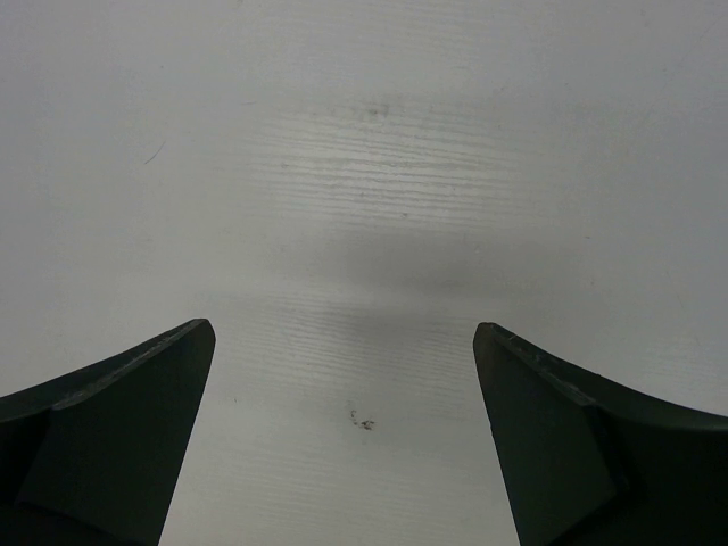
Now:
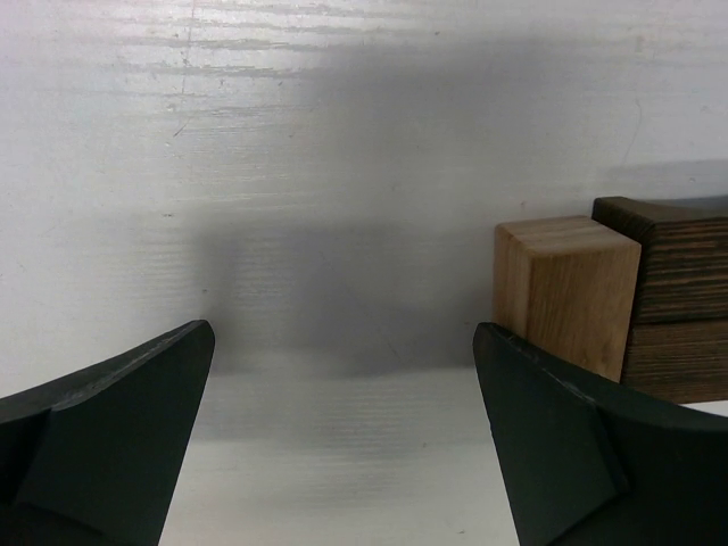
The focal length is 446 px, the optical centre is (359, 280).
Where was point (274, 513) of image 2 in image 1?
hidden
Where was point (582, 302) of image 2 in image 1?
out of view
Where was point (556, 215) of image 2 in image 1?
out of view
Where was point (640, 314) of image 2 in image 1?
out of view
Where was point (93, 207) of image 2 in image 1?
[547, 227]
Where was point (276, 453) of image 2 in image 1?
hidden
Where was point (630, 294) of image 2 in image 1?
out of view
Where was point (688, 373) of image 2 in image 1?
out of view
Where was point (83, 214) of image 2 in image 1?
[541, 230]
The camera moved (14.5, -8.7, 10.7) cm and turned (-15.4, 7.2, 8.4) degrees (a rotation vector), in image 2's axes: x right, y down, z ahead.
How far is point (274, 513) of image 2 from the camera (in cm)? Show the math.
In image 1: hidden, so can't triangulate
Depth by eye ≈ 18.6 cm
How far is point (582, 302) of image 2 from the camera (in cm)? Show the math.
In image 1: out of view, so can't triangulate
Depth by eye ≈ 12.0 cm
